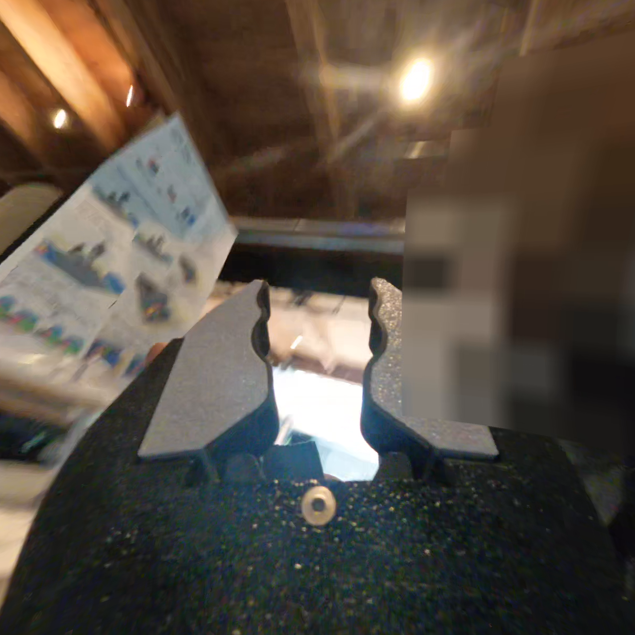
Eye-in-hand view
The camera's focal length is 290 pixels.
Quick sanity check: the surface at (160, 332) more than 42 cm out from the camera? Yes
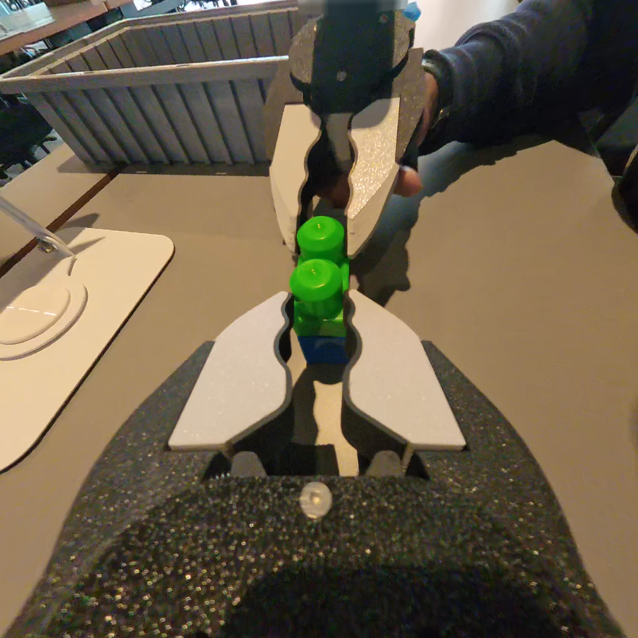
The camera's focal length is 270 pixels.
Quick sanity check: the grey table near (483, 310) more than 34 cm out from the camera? No
